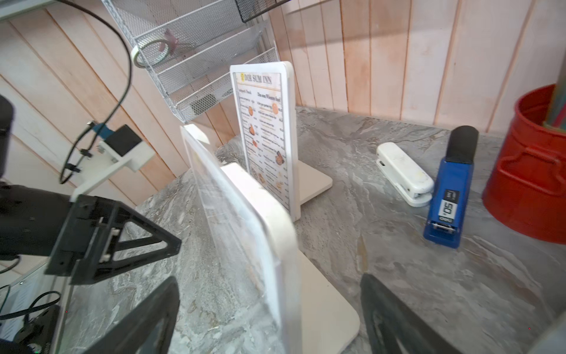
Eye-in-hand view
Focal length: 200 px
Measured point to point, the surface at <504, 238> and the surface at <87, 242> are 42cm apart.
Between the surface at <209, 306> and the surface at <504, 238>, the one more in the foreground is the surface at <504, 238>.
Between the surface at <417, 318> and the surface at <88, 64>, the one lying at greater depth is the surface at <88, 64>.
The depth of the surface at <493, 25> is 29cm.
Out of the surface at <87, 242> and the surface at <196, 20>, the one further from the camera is the surface at <196, 20>.
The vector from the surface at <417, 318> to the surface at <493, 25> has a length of 43cm.
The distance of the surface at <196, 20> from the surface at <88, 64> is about 27cm.
